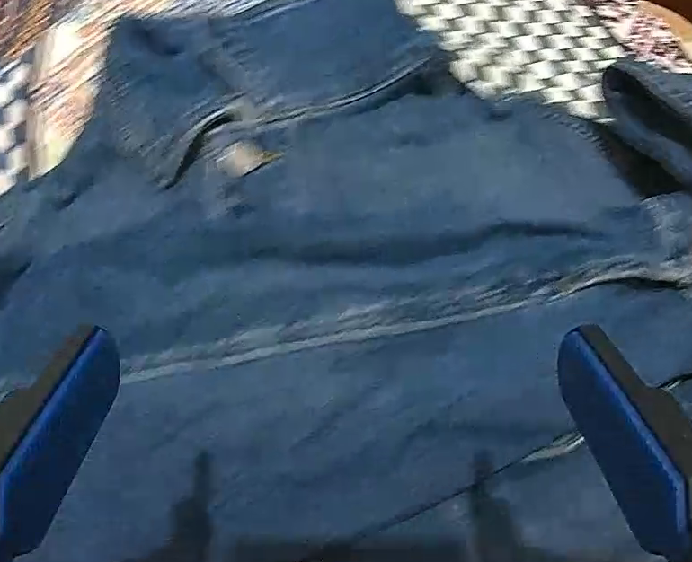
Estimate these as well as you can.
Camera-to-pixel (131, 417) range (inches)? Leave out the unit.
9
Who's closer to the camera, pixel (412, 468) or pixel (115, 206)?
pixel (412, 468)
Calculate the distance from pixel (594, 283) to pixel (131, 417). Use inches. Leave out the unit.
9
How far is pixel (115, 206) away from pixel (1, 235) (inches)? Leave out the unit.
3
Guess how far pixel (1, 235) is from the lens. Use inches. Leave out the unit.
11
